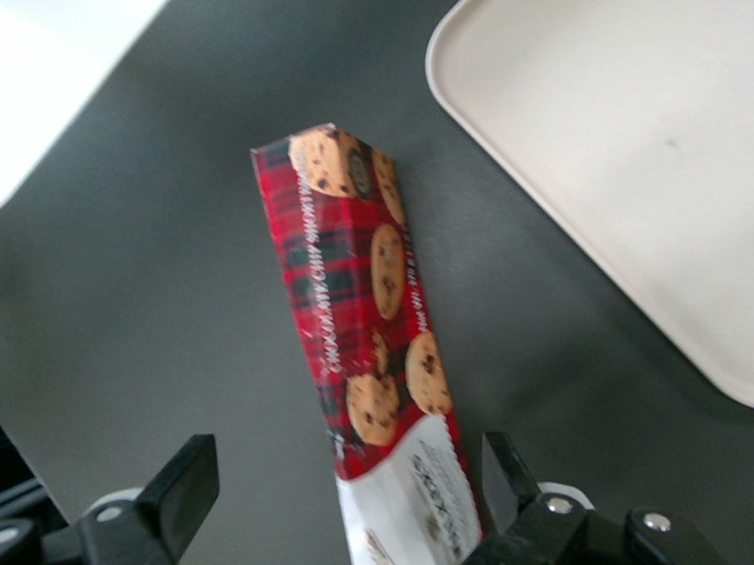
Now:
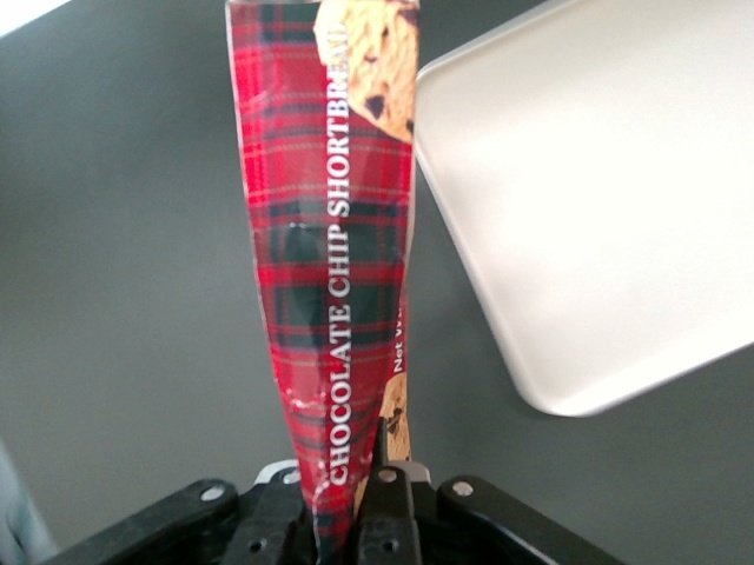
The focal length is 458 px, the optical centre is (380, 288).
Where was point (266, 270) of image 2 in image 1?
moved
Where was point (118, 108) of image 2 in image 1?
[138, 210]
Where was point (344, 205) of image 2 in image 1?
moved
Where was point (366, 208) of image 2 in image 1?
moved
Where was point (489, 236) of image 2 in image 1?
[599, 192]
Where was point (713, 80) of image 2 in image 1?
out of view
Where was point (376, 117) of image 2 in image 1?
moved
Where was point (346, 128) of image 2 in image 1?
moved
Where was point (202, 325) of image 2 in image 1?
[283, 418]
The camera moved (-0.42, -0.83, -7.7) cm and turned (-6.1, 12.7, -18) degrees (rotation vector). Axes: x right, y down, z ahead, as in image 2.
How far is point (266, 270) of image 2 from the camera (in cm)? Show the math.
In image 1: it moved, so can't triangulate
Depth by eye ≈ 8.7 cm
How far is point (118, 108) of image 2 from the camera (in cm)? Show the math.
In image 1: (138, 210)
Lens distortion: small
Corrected for the turn = (138, 210) rotated by (6.1, -12.7, 18) degrees = (32, 39)
Parallax in x = 32 − 118 = -86 px
Pixels from centre = 32 − 380 = -348 px
Depth = (focal length × move right − pixels from centre × move ahead) / parallax = (458 × (-0.42) − (-348) × (-7.7)) / (-86) = (-192.36 − 2679.6) / (-86) = -2871.96 / (-86) = 33.4 cm
